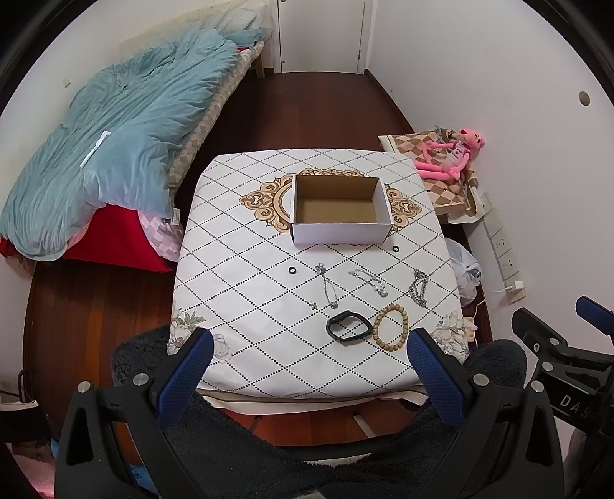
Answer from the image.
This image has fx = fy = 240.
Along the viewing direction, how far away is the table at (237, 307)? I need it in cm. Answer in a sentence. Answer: From the lens, the table at (237, 307) is about 39.7 cm away.
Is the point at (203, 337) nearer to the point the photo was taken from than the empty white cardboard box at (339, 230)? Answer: yes
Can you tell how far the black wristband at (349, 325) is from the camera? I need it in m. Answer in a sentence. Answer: In camera coordinates, the black wristband at (349, 325) has a depth of 0.385 m.
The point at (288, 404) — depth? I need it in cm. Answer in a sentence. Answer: From the lens, the point at (288, 404) is about 35.3 cm away.
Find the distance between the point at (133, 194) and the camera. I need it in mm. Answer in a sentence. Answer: From the lens, the point at (133, 194) is about 425 mm away.
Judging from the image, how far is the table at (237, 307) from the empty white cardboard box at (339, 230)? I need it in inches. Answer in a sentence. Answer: The Euclidean distance from the table at (237, 307) to the empty white cardboard box at (339, 230) measures 8.9 in.
